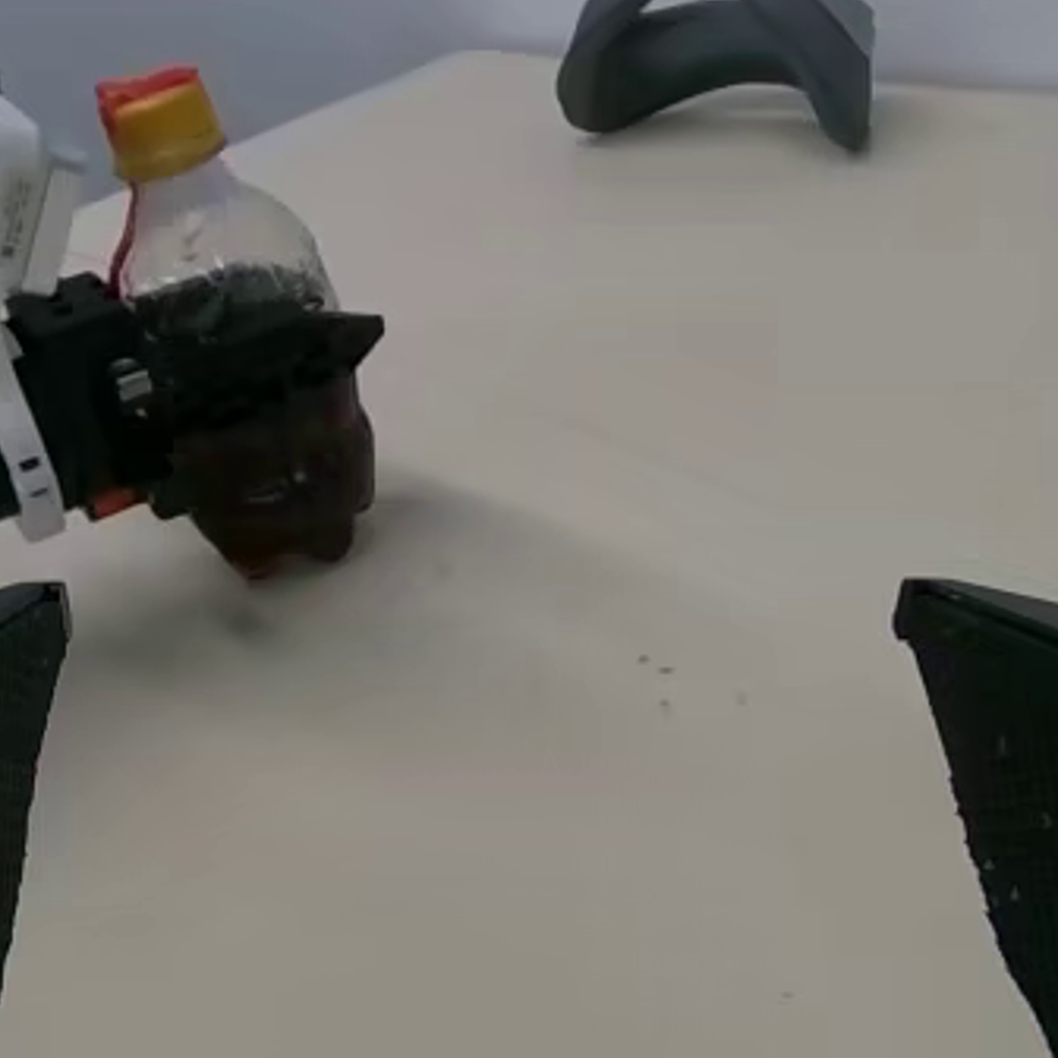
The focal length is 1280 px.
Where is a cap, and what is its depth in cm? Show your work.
Pixel: (162, 124)
Opposite edges: (109, 136), (213, 110)
Apparent size = sqrt((213 - 109)^2 + (136 - 110)^2) = 107 px
Real size ≈ 2.9 cm
Distance = focal length * real size / apparent size = 1280 * 2.9 / 107 = 34.7 cm
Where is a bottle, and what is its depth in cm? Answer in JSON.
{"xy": [218, 253], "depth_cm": 34.5}
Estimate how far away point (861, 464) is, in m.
0.376
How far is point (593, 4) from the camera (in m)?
0.659
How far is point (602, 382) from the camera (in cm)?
44.8
